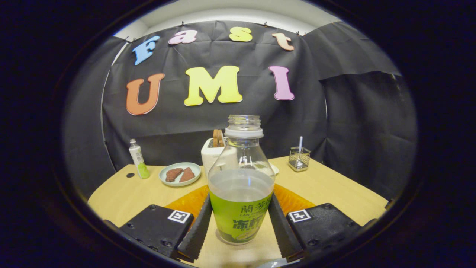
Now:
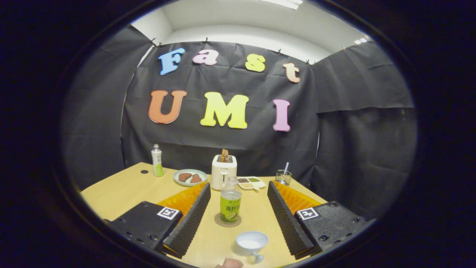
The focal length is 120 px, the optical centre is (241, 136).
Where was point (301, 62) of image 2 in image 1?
[291, 33]
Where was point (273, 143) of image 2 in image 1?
[277, 116]
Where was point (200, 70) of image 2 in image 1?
[178, 49]
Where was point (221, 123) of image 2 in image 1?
[210, 100]
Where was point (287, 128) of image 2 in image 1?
[291, 96]
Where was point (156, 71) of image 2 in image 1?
[130, 63]
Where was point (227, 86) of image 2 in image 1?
[211, 59]
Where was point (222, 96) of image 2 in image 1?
[206, 70]
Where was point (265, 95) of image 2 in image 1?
[258, 63]
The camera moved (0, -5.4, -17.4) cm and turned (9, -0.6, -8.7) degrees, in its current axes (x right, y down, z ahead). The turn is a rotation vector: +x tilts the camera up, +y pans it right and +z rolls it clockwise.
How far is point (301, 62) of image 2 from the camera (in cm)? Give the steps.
Match in image 1: (291, 33)
Lens distortion: too large to triangulate
Estimated depth ≈ 101.7 cm
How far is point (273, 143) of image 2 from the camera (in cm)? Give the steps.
Match in image 1: (277, 116)
Lens distortion: small
Corrected for the turn = (277, 116) rotated by (-9, 0.6, 8.7) degrees = (279, 141)
Shift in x = 279 - 273 = 6 px, too small to triangulate
Estimated depth ≈ 92.8 cm
